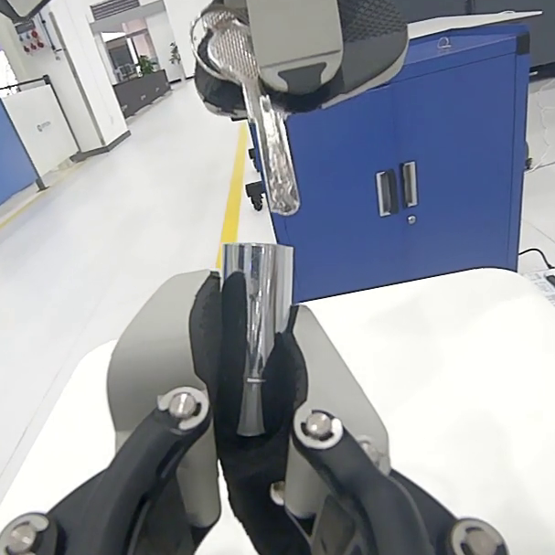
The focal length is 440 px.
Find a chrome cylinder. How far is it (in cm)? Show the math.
Position in the image: (257, 309)
Endpoints: (257, 242), (257, 432)
Span in the image = 432 − 242 = 190 px
Physical span ≈ 4.6 cm
Depth = focal length × physical span / span in the image = 440 × 4.6 / 190 = 10.7 cm
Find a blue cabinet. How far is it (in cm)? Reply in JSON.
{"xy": [424, 192], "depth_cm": 105.7}
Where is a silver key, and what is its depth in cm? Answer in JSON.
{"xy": [264, 118], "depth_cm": 11.1}
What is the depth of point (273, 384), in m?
0.11
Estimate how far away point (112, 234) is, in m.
3.08
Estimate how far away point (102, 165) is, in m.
5.43
